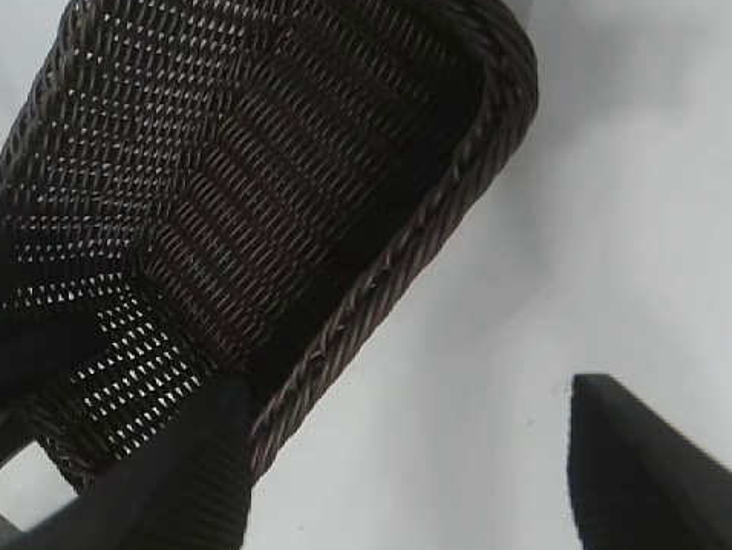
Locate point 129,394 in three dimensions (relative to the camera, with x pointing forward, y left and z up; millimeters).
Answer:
(383, 112, -57)

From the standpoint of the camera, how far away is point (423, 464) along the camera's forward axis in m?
0.36

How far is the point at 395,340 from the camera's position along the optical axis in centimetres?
35.9

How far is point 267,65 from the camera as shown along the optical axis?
381mm

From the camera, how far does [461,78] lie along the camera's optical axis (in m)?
0.33

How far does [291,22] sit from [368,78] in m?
0.05

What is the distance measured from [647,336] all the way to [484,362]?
0.226ft

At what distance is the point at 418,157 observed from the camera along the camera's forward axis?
343 millimetres

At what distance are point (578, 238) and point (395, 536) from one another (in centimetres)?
16.0

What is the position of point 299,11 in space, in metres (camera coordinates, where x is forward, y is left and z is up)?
(0.370, 0.032, 0.126)

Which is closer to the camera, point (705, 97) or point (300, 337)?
point (705, 97)

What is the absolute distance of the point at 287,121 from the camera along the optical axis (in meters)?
0.38

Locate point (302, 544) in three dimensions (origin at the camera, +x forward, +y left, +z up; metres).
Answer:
(0.391, 0.031, -0.130)

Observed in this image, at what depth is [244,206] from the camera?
0.39 metres

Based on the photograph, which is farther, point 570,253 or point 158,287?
point 158,287

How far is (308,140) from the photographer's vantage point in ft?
1.22

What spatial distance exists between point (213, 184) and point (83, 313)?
90 mm

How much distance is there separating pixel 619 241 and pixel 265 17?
0.19m

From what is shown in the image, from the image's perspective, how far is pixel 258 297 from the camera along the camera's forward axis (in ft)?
1.28

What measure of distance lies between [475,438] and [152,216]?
20.0 centimetres

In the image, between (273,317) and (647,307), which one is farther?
(273,317)
